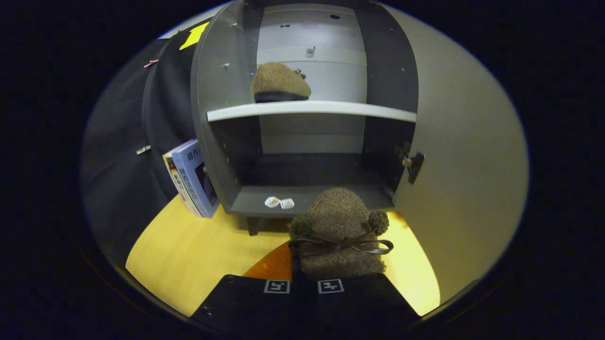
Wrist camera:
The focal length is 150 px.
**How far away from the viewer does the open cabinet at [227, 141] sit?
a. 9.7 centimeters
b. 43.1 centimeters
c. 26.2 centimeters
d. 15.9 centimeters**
c

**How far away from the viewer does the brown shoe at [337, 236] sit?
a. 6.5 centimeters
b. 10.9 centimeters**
b

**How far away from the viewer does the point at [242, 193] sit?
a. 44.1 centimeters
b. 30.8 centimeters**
b

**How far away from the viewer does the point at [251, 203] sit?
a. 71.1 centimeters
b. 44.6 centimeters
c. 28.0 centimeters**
c

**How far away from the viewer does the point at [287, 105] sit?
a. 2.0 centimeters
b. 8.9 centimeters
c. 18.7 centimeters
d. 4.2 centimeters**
c

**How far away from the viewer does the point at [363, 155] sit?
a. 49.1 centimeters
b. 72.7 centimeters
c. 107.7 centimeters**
a

